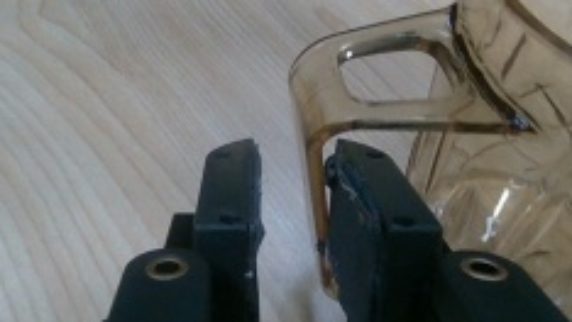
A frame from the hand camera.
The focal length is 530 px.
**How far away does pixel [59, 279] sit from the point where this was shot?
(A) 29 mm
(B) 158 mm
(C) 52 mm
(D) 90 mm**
B

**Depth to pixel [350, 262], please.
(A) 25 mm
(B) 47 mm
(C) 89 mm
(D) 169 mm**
C

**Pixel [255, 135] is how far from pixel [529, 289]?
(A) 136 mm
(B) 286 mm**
A

